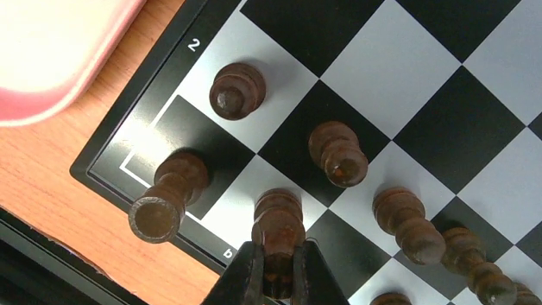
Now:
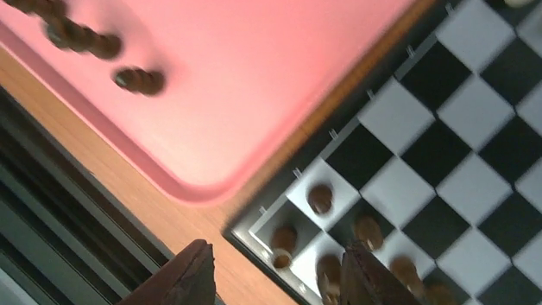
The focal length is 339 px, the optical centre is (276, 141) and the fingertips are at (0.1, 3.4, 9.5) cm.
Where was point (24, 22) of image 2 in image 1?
out of view
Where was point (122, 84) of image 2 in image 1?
out of view
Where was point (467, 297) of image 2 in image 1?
[507, 247]
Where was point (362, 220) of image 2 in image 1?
[325, 129]
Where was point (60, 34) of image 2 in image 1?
out of view
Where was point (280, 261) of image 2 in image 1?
[156, 218]
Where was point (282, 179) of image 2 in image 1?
[172, 63]
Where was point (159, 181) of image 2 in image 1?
out of view
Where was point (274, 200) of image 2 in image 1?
[160, 105]
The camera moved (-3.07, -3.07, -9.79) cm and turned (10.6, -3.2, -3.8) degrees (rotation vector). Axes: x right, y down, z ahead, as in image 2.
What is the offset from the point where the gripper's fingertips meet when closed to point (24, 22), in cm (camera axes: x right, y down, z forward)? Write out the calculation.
Same point in image 1: out of view, so can't triangulate
Depth by eye ≈ 21.9 cm
Right of the camera ≈ -16.5 cm
Down from the camera ≈ -7.7 cm
Offset = (right, down, depth) - fingertips = (-16.5, -7.7, 21.9) - (0.1, 3.4, 9.5) = (-16.6, -11.1, 12.4) cm
Between the fingers? no
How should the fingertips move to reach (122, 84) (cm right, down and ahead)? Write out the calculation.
Same point in image 1: out of view, so can't triangulate
Depth by eye ≈ 17.9 cm
Right of the camera = (x - centre x) * depth / focal length = (122 - 276) * 17.9 / 339 = -8.1 cm
Down from the camera = (y - centre y) * depth / focal length = (84 - 141) * 17.9 / 339 = -3.0 cm
Offset = (right, down, depth) - fingertips = (-8.1, -3.0, 17.9) - (0.1, 3.4, 9.5) = (-8.2, -6.4, 8.4) cm
Between the fingers? no
